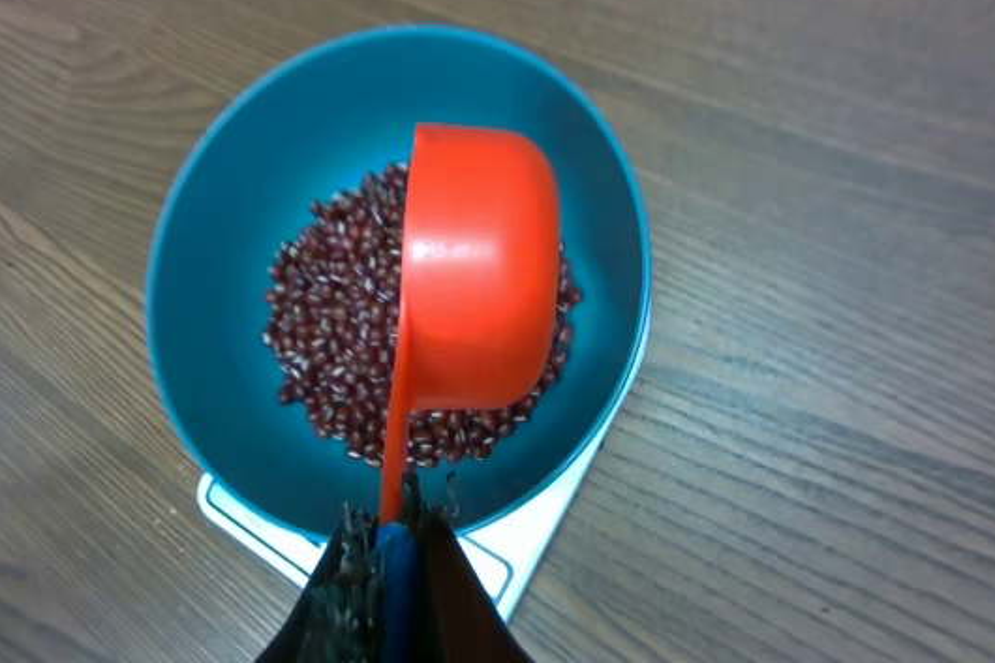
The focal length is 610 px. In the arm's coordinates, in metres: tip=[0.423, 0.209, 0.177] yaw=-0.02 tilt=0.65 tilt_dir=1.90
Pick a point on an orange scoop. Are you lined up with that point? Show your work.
Orange scoop: at (481, 209)
Spot straight below the gripper: (492, 491)
Error right in the picture: about 0.011 m
Error up in the picture: about 0.057 m
Picture right, in the arm's axes = (cos(yaw), sin(yaw)) = (cos(-0.02), sin(-0.02)) = (1.000, -0.020)
Picture up, in the arm's axes = (-sin(yaw), cos(yaw)) = (0.020, 1.000)
Move = error right * picture right + error up * picture up = 0.011 * (1.000, -0.020) + 0.057 * (0.020, 1.000) = (0.012, 0.057) m
New position = tip + move = (0.423, 0.209) + (0.012, 0.057) = (0.435, 0.266) m
Distance to move = sqrt(0.012^2 + 0.057^2) = 0.058 m
Lined up (within 0.02 m)? 0.058 >= 0.02, so no
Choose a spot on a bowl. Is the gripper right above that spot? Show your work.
Bowl: at (314, 128)
Spot straight below the gripper: (492, 491)
Error right in the picture: about -0.069 m
Error up in the picture: about 0.135 m
Picture right, in the arm's axes = (cos(yaw), sin(yaw)) = (cos(-0.02), sin(-0.02)) = (1.000, -0.020)
Picture up, in the arm's axes = (-sin(yaw), cos(yaw)) = (0.020, 1.000)
Move = error right * picture right + error up * picture up = -0.069 * (1.000, -0.020) + 0.135 * (0.020, 1.000) = (-0.066, 0.136) m
New position = tip + move = (0.423, 0.209) + (-0.066, 0.136) = (0.357, 0.345) m
Distance to move = sqrt((-0.066)^2 + 0.136^2) = 0.151 m
Lined up (within 0.02 m)? 0.151 >= 0.02, so no
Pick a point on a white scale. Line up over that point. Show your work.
White scale: at (505, 543)
Spot straight below the gripper: (492, 491)
Error right in the picture: about -0.004 m
Error up in the picture: about -0.026 m
Picture right, in the arm's axes = (cos(yaw), sin(yaw)) = (cos(-0.02), sin(-0.02)) = (1.000, -0.020)
Picture up, in the arm's axes = (-sin(yaw), cos(yaw)) = (0.020, 1.000)
Move = error right * picture right + error up * picture up = -0.004 * (1.000, -0.020) + (-0.026) * (0.020, 1.000) = (-0.005, -0.026) m
New position = tip + move = (0.423, 0.209) + (-0.005, -0.026) = (0.418, 0.183) m
Distance to move = sqrt((-0.005)^2 + (-0.026)^2) = 0.026 m
Lined up before the move (within 0.02 m)? 0.026 >= 0.02, so no
